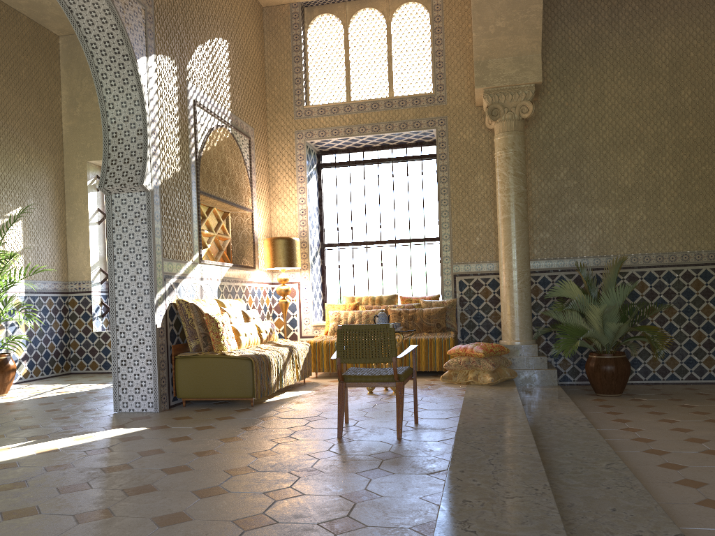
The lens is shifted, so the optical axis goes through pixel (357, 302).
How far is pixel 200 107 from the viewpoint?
10.3m

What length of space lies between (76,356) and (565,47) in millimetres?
12686

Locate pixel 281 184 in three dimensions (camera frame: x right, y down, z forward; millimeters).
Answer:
(-1653, -2573, 13486)

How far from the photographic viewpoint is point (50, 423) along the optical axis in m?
8.06

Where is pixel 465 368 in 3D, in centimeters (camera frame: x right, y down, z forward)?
(182, 110, 1040)

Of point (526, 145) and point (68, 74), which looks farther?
point (68, 74)

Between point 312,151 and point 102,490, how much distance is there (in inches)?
403

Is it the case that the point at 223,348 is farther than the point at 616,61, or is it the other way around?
the point at 616,61

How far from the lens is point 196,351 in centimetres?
919

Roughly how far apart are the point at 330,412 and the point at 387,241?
6582mm

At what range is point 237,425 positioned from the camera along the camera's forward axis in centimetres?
752

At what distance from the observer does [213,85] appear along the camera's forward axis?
10.9 m

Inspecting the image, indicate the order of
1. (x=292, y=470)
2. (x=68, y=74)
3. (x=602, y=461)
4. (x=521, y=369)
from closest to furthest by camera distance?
(x=292, y=470)
(x=602, y=461)
(x=521, y=369)
(x=68, y=74)

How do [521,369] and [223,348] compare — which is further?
[521,369]

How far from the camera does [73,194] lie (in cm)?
1453

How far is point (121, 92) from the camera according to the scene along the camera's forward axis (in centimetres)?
859

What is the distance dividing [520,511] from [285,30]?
12.1 meters

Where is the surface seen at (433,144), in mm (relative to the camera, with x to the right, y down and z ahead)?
(1706, -3520, 13792)

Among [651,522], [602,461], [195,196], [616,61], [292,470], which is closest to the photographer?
[651,522]

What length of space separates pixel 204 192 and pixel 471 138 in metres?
5.62

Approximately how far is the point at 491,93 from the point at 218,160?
519 cm

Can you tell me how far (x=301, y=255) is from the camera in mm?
13399

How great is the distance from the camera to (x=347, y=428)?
7.10 metres
